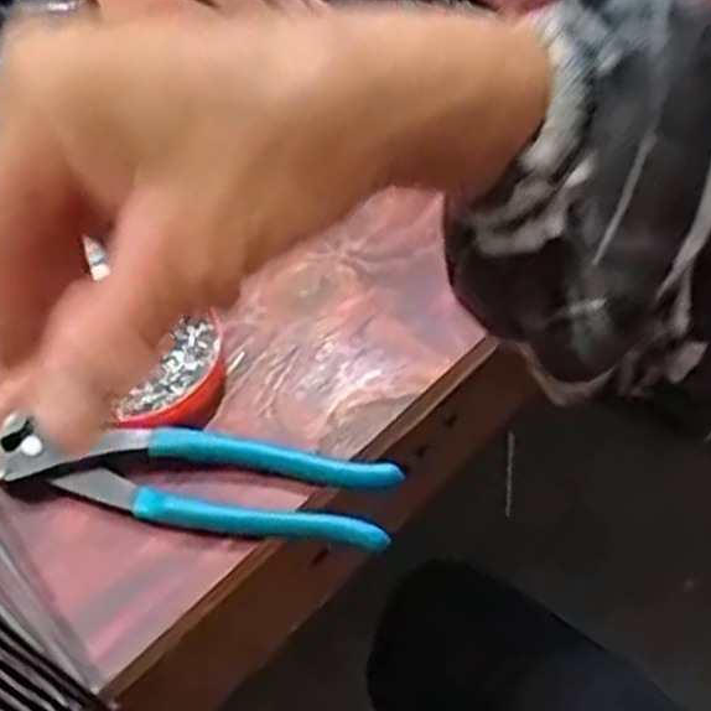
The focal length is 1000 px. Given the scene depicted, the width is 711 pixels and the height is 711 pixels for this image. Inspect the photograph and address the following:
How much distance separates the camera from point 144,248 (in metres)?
0.230

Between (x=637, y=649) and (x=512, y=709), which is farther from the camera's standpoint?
(x=637, y=649)

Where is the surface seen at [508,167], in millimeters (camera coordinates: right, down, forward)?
(38, -46, 252)

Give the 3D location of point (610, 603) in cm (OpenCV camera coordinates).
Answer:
(34.1, 33.3, 128.9)

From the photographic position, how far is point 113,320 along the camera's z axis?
9.21 inches

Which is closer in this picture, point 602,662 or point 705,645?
point 602,662

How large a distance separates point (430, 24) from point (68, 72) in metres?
0.078

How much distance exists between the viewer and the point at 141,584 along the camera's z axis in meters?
0.390

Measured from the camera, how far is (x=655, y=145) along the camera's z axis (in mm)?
231

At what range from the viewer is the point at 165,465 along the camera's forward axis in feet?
1.370

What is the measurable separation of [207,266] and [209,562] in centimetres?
19.7

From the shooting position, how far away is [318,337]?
1.531 ft

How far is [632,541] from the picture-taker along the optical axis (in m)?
1.216

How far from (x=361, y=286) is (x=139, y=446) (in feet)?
0.439

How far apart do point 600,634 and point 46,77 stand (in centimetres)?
123.8

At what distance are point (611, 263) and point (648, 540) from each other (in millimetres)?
1035

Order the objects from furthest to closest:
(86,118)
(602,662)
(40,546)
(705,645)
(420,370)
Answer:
(705,645) → (602,662) → (420,370) → (40,546) → (86,118)

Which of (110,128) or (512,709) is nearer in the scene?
(110,128)

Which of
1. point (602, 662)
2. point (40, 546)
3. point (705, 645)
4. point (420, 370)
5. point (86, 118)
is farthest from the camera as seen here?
point (705, 645)

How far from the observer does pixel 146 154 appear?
22.5cm

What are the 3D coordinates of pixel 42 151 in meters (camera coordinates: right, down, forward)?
(-0.069, -0.044, 0.231)

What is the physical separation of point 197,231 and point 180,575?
0.204m

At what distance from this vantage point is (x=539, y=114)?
0.244 m
